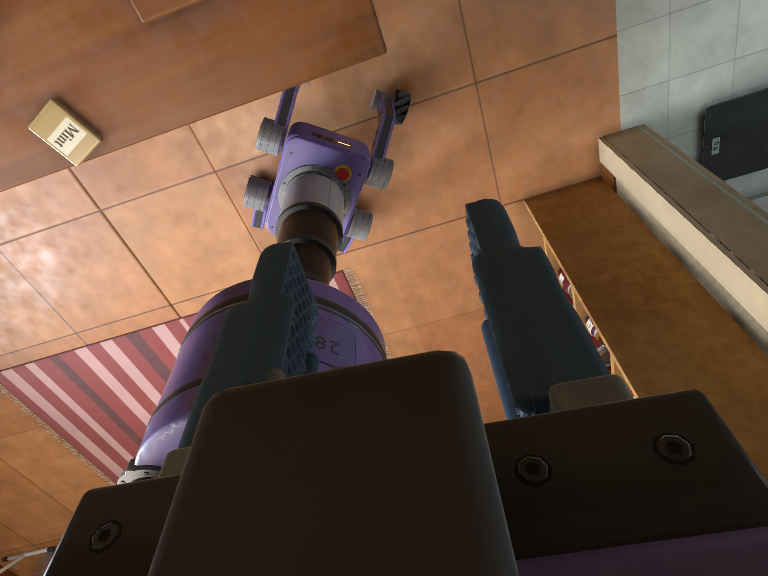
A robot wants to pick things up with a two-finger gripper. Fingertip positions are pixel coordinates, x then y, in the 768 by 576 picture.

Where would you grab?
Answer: [[52, 150], [84, 113]]

